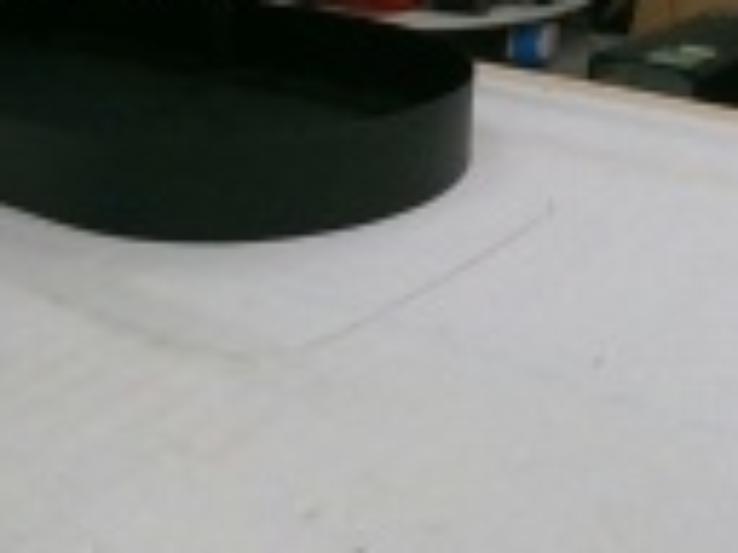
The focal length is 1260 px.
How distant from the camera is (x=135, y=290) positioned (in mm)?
321

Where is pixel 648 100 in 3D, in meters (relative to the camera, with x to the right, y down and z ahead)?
(0.106, -0.067, 0.470)

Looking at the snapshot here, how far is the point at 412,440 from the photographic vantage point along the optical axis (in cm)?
25.3

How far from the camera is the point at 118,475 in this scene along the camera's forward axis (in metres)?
0.24

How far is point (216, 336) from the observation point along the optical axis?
29.6 cm

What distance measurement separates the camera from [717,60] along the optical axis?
1.67 metres

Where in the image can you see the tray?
(123,118)

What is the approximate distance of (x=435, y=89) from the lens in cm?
43.8

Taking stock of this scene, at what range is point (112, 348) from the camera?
29.3cm

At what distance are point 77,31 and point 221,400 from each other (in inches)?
13.13

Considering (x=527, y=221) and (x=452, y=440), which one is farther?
(x=527, y=221)

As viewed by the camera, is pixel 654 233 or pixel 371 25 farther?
pixel 371 25

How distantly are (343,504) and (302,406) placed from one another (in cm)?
3.8

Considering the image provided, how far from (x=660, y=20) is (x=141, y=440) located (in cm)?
259.9

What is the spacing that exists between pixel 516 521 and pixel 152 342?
0.11 metres

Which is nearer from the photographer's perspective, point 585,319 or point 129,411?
point 129,411

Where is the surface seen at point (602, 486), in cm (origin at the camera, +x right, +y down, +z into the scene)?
(4.4, 3.9, 23.6)

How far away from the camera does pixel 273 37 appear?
0.49m
